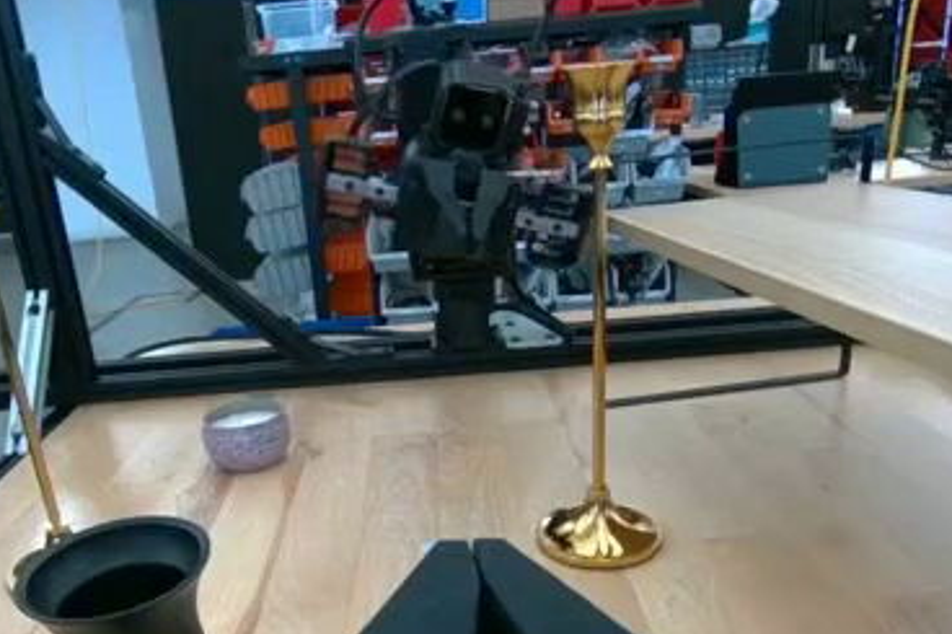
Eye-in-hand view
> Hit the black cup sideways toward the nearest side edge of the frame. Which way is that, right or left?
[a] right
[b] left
b
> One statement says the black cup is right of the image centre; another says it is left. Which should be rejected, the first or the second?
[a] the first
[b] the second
a
